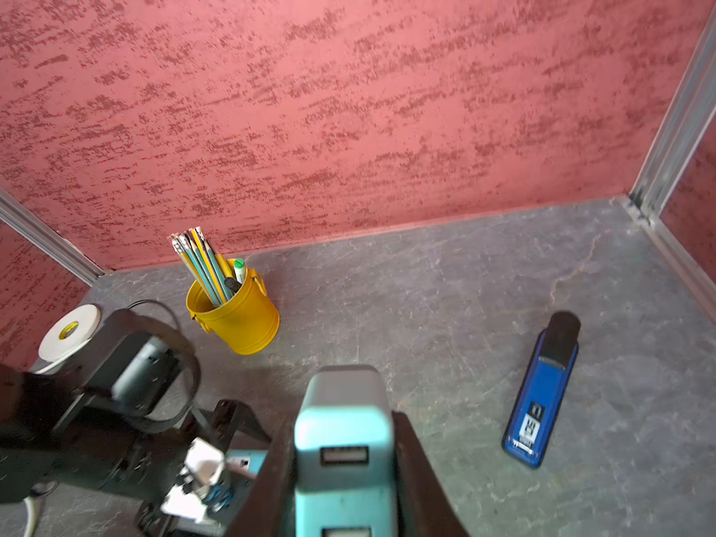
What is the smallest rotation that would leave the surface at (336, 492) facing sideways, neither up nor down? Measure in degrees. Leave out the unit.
52
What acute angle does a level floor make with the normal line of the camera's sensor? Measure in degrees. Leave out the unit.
47
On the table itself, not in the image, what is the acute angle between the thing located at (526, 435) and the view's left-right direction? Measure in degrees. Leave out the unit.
55
